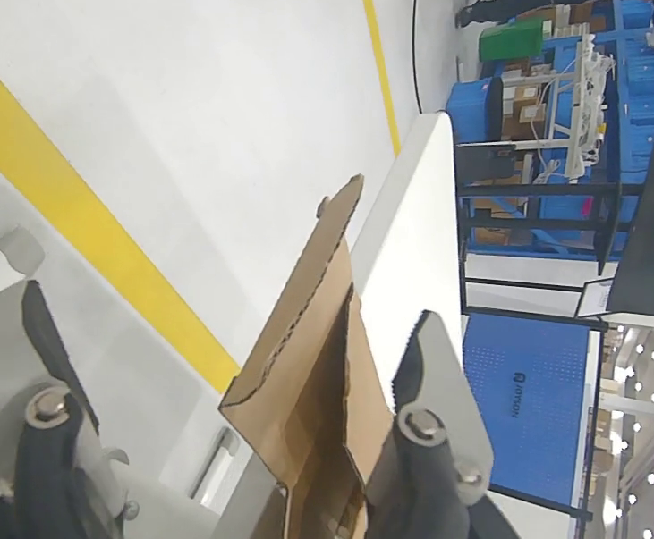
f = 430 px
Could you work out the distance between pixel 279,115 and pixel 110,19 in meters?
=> Roughly 0.58 meters
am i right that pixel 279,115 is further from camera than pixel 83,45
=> Yes
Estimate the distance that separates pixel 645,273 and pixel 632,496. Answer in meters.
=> Roughly 4.50 meters
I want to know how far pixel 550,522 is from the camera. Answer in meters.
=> Roughly 3.02 meters
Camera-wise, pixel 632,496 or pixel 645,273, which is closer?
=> Pixel 645,273
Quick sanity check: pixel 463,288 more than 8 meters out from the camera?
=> No
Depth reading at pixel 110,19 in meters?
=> Roughly 0.72 meters
